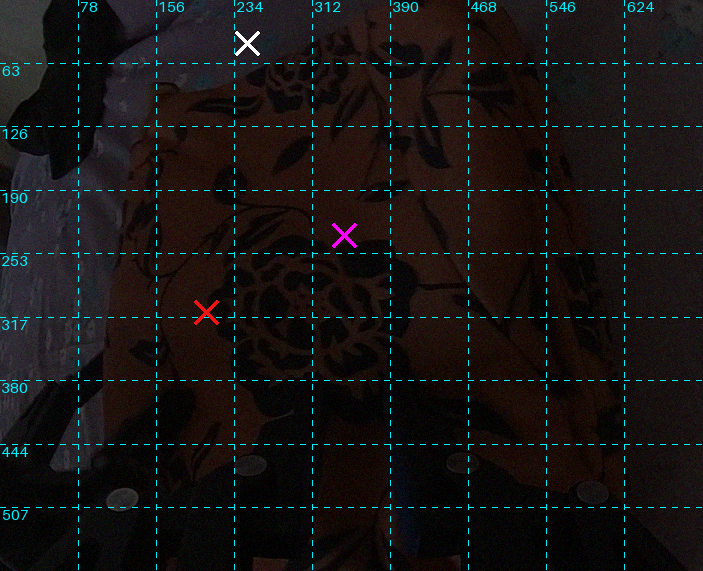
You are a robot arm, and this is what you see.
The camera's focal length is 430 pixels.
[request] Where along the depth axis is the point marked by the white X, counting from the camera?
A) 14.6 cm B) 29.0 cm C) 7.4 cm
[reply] B) 29.0 cm
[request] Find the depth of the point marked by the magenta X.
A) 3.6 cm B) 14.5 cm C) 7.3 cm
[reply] B) 14.5 cm
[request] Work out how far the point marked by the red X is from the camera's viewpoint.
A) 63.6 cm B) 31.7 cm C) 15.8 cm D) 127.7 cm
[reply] C) 15.8 cm
